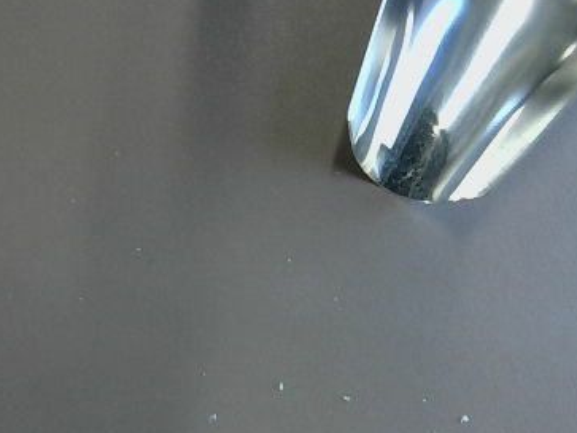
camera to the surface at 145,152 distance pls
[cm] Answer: Approximately 33 centimeters.
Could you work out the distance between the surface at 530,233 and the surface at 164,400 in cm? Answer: Approximately 18 centimeters.
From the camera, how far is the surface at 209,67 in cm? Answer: Approximately 34 centimeters.
